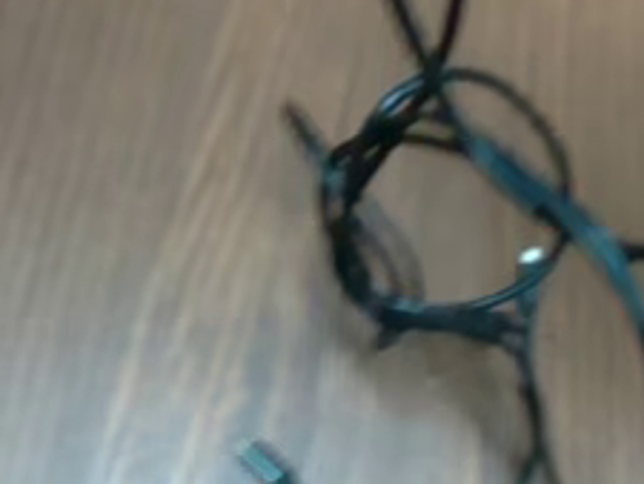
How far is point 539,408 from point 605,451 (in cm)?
3.8

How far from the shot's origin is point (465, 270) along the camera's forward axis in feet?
1.553

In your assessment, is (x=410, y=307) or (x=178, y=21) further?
(x=178, y=21)

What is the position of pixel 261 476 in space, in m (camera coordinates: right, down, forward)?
(-0.026, 0.106, 0.424)

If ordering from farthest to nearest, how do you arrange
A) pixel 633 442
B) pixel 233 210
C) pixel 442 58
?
pixel 442 58 > pixel 233 210 > pixel 633 442

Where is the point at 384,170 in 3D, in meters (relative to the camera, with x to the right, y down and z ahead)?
(0.035, -0.038, 0.497)

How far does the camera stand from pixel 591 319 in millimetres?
464

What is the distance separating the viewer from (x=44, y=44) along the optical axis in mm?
520

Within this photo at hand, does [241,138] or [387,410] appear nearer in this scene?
[387,410]

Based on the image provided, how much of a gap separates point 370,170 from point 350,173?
0.035 ft

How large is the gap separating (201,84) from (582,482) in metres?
0.285

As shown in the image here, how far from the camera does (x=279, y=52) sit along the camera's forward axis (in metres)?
0.526

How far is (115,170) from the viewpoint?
48.9cm

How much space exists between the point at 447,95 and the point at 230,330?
0.173 m

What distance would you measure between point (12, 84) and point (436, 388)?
266 millimetres

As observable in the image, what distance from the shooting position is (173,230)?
0.476 m

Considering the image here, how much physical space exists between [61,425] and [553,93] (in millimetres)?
312

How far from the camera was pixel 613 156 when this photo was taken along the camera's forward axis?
508mm

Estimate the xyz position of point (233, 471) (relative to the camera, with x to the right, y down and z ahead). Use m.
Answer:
(-0.038, 0.103, 0.425)

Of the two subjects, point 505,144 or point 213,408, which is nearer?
point 213,408

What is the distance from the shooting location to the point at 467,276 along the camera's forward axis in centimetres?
47.2

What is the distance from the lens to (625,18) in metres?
0.552

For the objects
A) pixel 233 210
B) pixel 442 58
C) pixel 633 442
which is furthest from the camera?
pixel 442 58
